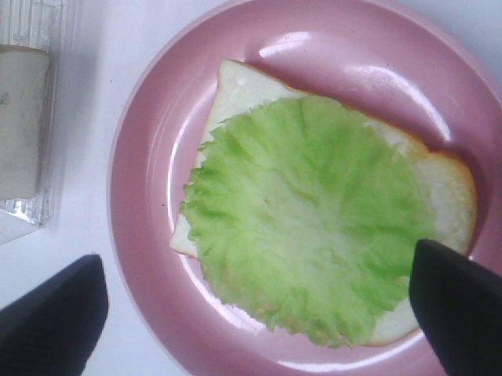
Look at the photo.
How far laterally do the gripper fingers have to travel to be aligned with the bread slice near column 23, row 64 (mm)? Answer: Left by 144 millimetres
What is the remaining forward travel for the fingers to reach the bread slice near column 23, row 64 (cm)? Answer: ~16.6 centimetres
